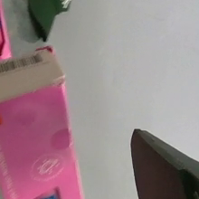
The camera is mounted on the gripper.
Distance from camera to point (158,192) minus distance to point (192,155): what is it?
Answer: Around -76.3 centimeters, I think.
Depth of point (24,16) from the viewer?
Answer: It's 69.5 centimeters away.
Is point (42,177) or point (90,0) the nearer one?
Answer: That's point (42,177).
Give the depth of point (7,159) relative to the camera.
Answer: Looks like 14.7 centimeters.
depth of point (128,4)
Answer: Depth: 92.0 centimeters.
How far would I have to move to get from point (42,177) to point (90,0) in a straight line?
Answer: Just about 82.0 centimeters.
